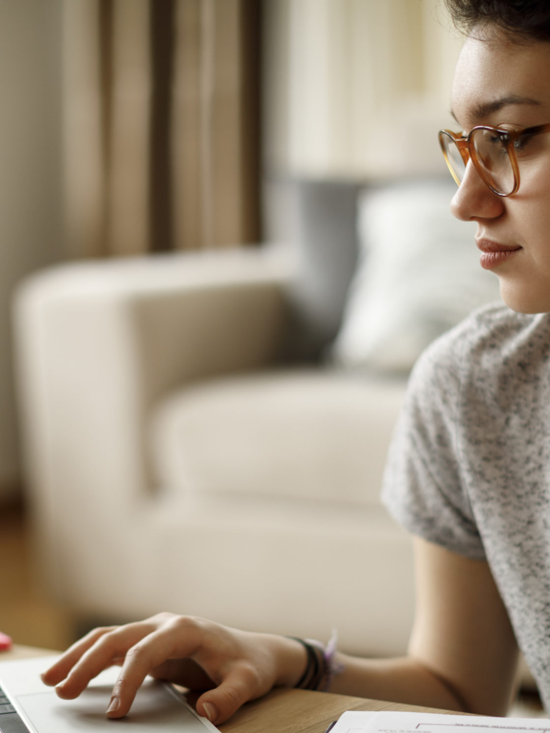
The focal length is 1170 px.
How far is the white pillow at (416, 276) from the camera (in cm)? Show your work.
Edges: (405, 182), (405, 373)
Actual size: about 32.9 cm
Size in pixels = 373 - 182 = 191 px
Distance = focal length * actual size / size in pixels = 1170 * 32.9 / 191 = 201.5 cm
